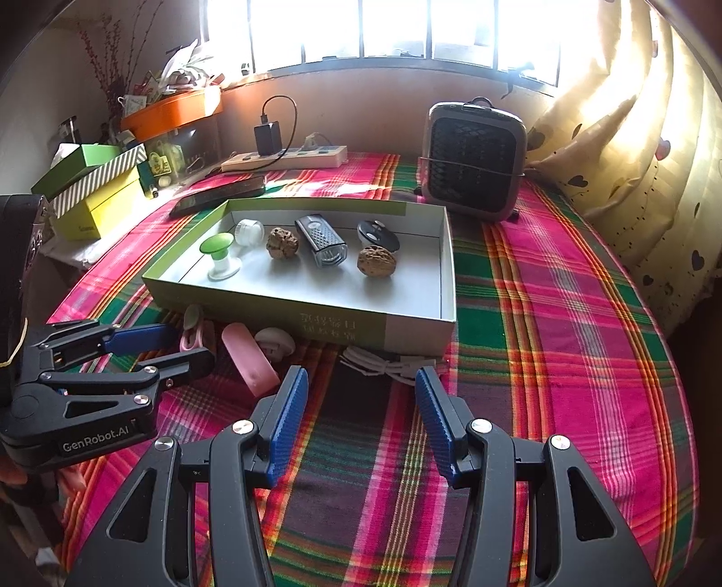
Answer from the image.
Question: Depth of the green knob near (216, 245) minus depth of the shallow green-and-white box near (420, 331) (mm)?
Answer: Close to 65 mm.

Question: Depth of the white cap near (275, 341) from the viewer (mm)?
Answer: Maybe 157 mm.

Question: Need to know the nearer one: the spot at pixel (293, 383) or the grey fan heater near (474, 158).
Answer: The spot at pixel (293, 383), I think.

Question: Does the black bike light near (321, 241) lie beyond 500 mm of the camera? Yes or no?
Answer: No

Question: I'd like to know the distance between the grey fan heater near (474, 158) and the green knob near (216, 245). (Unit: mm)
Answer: Somewhere around 271 mm.

